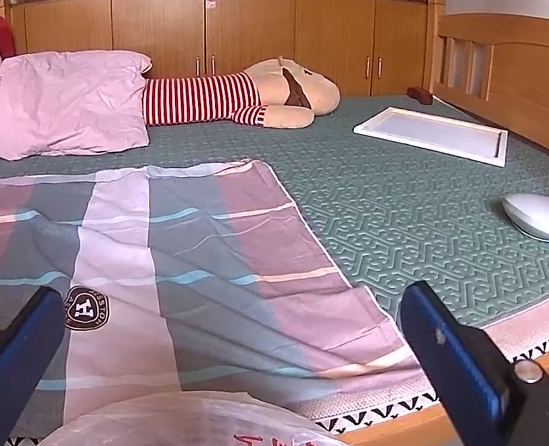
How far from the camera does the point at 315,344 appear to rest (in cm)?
46.8

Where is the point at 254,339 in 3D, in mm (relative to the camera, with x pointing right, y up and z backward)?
(-22, -139, -469)

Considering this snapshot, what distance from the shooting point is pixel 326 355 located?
45.1 cm

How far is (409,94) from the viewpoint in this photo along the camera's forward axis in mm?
1768

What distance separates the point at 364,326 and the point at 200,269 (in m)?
0.251

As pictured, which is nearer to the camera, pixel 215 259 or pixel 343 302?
pixel 343 302

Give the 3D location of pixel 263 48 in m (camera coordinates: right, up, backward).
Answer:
(-0.038, 0.712, -1.556)

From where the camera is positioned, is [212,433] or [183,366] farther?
[183,366]

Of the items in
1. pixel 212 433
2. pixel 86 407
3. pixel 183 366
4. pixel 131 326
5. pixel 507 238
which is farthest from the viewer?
pixel 507 238

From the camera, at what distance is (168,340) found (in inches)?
18.19

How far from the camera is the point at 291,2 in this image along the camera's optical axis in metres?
1.488

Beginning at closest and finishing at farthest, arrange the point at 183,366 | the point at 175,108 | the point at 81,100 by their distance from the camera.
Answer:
the point at 183,366 < the point at 81,100 < the point at 175,108

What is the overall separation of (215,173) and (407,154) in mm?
545

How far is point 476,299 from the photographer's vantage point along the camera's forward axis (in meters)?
0.546

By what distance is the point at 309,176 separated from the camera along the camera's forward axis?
36.56 inches

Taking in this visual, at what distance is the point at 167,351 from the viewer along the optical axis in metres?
0.449

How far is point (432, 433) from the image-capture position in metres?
0.415

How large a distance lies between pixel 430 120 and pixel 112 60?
1.146 meters

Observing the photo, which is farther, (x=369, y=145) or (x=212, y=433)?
(x=369, y=145)

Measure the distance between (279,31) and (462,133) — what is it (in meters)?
0.839

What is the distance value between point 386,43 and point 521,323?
1515 millimetres

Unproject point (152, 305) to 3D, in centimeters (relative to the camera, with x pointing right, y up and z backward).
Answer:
(-15.8, -11.2, -51.3)

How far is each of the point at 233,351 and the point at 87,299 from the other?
219 mm
